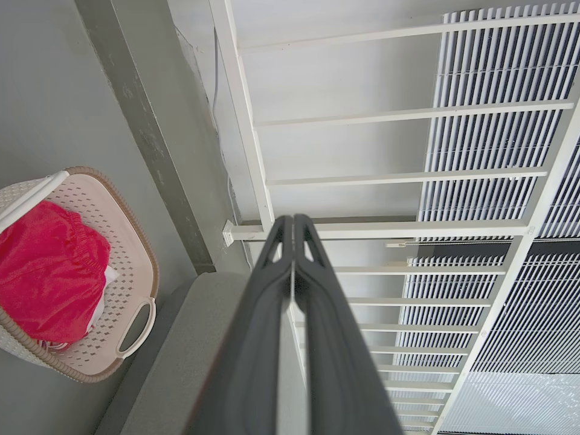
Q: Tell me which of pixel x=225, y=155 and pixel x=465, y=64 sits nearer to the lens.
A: pixel x=465, y=64
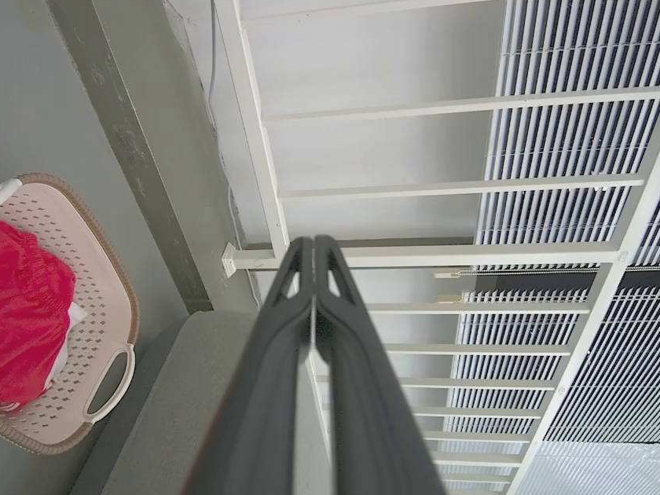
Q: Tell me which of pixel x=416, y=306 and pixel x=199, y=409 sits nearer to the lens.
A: pixel x=199, y=409
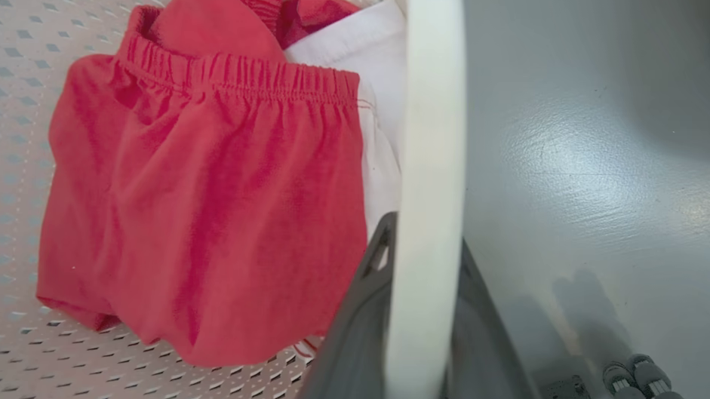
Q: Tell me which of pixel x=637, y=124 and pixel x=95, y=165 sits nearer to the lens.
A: pixel x=95, y=165
